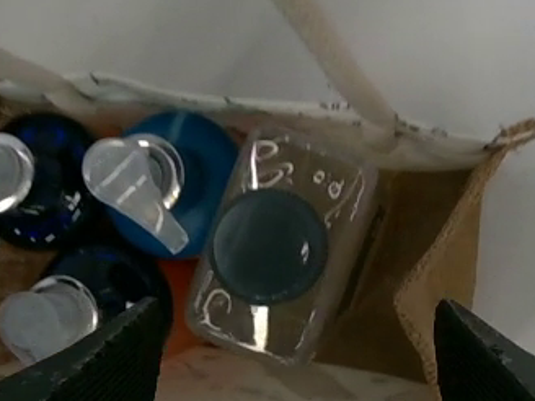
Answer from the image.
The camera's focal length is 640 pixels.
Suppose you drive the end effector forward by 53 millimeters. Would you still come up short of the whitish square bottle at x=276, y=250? No.
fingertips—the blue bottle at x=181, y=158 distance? 94 millimeters.
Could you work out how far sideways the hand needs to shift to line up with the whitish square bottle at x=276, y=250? Left 6 millimeters.
